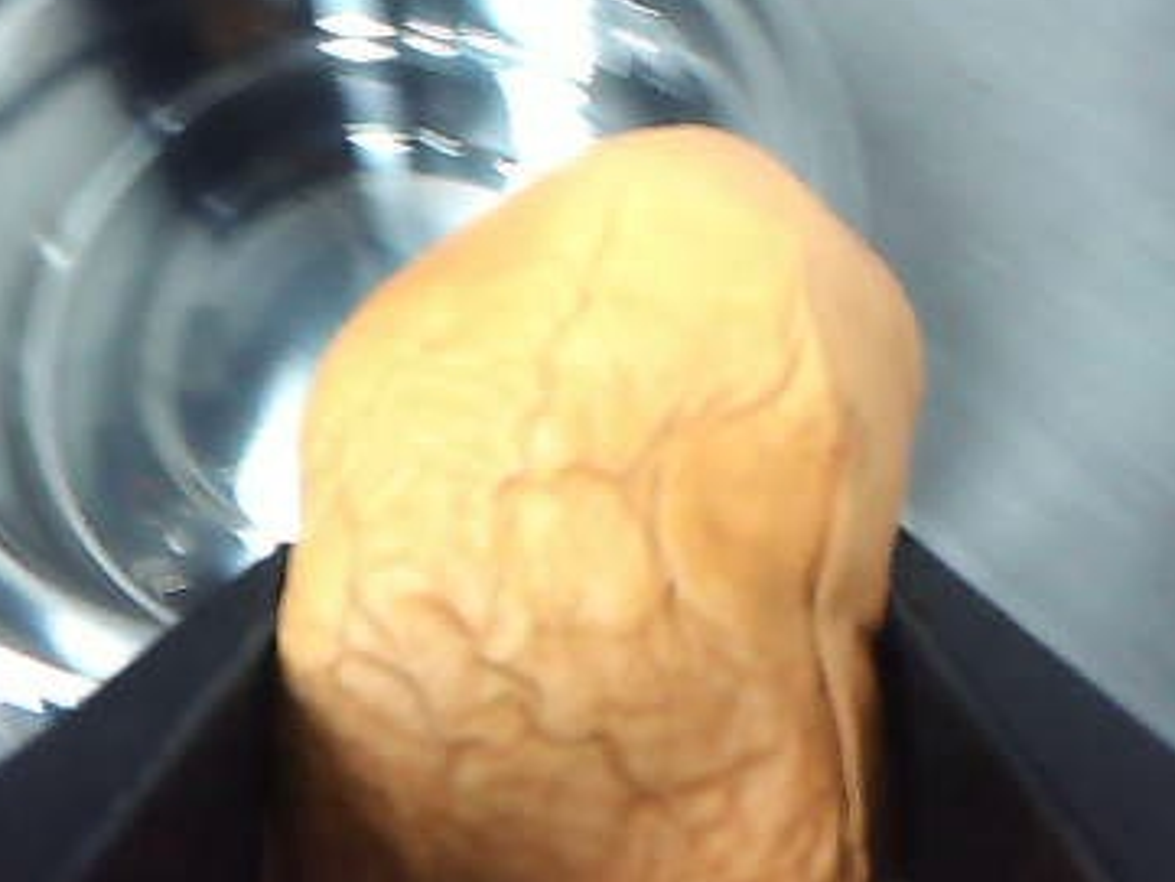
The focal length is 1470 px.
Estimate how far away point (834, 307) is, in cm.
10.2
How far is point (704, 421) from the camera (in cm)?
9.5
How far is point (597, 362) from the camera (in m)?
0.10
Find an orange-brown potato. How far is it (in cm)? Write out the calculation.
Position in the image: (610, 431)
Edges: (294, 558), (882, 597)
Apparent span = √((882 - 294)² + (597 - 558)²) = 589 px
Physical span ≈ 4.1 cm
Depth = focal length × physical span / apparent span = 1470 × 4.1 / 589 = 10.2 cm
